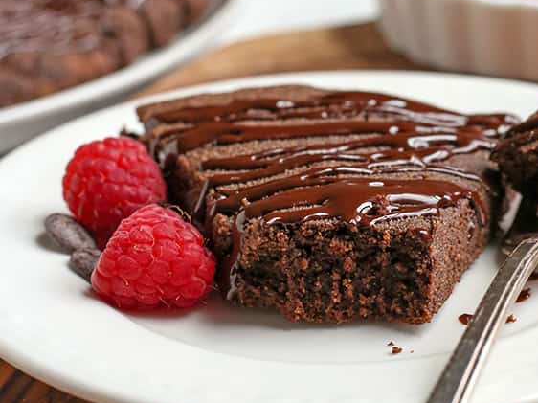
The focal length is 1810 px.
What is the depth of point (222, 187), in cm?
35.5
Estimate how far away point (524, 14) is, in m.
0.468
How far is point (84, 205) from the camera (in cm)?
36.1
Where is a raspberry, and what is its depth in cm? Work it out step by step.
Pixel: (154, 262)
Endpoints: (93, 272), (211, 254)
Size in pixels = sqrt((211 - 93)**2 + (272 - 254)**2) = 119 px
True size ~ 2.2 cm
Distance = focal length * true size / size in pixels = 1810 * 2.2 / 119 = 33.5 cm
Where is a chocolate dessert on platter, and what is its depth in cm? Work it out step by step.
Pixel: (330, 197)
Endpoints: (144, 140), (491, 226)
Size in pixels = sqrt((491 - 144)**2 + (226 - 140)**2) = 357 px
True size ~ 6.9 cm
Distance = focal length * true size / size in pixels = 1810 * 6.9 / 357 = 35.0 cm
